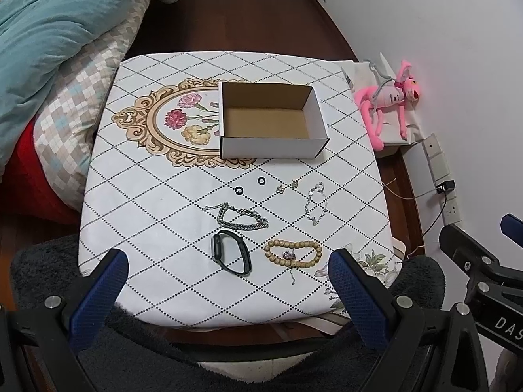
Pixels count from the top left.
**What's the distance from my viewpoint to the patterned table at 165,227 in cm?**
about 37.4 cm

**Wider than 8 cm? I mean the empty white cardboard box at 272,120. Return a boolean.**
true

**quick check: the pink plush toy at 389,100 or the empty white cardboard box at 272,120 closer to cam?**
the empty white cardboard box

